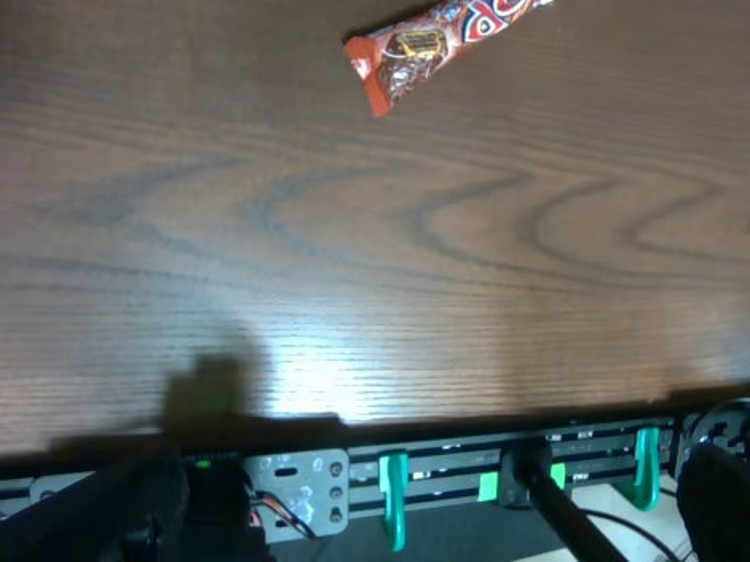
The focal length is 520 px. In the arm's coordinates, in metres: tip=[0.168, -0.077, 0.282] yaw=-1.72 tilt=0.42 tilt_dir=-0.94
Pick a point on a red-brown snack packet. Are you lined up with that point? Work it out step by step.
Red-brown snack packet: pixel (398, 56)
Going straight down, the gripper lands at: (304, 270)
Error right in the image ≈ 0.064 m
Error up in the image ≈ 0.146 m
Image right, in the arm's axes = (cos(yaw), sin(yaw)) = (cos(-1.72), sin(-1.72)) = (-0.149, -0.989)
Image up, in the arm's axes = (-sin(yaw), cos(yaw)) = (0.989, -0.149)
Move = error right × image right + error up × image up = 0.064 × (-0.149, -0.989) + 0.146 × (0.989, -0.149) = (0.135, -0.085) m
New position = tip + move = (0.168, -0.077) + (0.135, -0.085) = (0.303, -0.162) m
Length of the move = √(0.135² + (-0.085)²) = 0.160 m
Lined up (within 0.02 m)? 0.160 ≥ 0.02, so no
